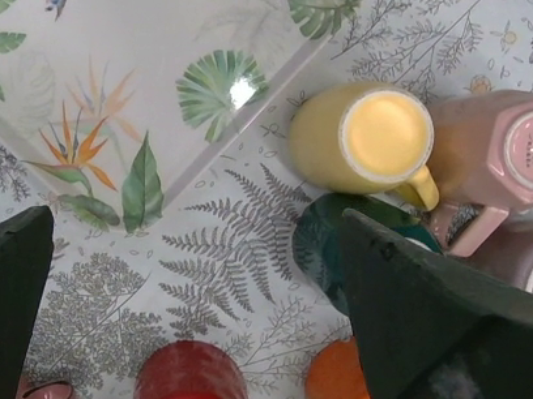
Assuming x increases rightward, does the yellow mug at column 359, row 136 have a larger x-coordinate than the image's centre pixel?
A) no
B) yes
B) yes

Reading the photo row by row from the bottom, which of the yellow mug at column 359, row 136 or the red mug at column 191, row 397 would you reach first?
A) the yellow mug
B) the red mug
B) the red mug

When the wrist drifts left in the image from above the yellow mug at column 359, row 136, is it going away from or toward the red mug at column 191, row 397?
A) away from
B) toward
B) toward

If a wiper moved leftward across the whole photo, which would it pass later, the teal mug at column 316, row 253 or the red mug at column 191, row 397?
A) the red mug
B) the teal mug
A) the red mug

